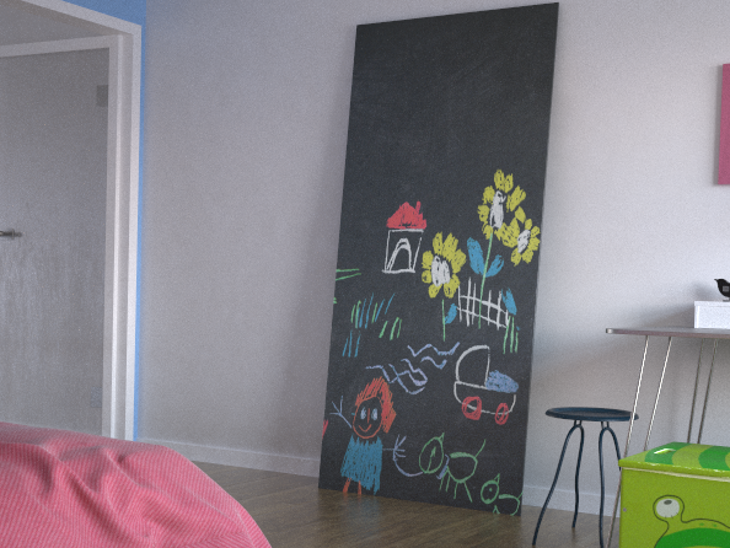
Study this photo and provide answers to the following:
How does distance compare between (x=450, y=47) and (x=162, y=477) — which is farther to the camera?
(x=450, y=47)

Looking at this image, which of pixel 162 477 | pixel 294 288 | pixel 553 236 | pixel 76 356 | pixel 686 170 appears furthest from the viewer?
pixel 76 356

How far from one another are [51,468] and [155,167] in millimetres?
3237

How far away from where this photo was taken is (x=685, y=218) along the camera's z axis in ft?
13.2

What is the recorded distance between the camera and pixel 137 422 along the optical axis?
18.2 feet

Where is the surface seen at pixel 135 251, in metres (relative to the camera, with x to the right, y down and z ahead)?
(-1.13, -0.11, 5.52)

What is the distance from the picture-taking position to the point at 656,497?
2.79 metres

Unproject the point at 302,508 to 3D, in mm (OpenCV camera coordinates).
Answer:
(-240, 909, 4208)

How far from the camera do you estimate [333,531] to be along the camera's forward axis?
12.5ft

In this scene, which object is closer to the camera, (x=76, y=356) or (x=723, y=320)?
(x=723, y=320)

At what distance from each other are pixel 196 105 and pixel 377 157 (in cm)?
116

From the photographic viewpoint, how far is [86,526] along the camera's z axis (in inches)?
95.7

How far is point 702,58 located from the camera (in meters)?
4.02

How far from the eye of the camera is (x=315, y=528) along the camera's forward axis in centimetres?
384

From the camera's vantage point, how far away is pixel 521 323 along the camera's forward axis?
4.22 m

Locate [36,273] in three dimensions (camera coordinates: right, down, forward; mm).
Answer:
(-1692, 2, 5769)

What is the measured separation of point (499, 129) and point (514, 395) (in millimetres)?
1069

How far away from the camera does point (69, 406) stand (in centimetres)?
564

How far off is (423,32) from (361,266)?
1.02 meters

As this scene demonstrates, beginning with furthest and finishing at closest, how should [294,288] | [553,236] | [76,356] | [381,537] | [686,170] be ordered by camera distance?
[76,356] → [294,288] → [553,236] → [686,170] → [381,537]

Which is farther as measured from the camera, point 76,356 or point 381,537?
point 76,356

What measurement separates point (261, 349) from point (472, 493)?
4.49 ft

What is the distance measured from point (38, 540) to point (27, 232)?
12.3 feet
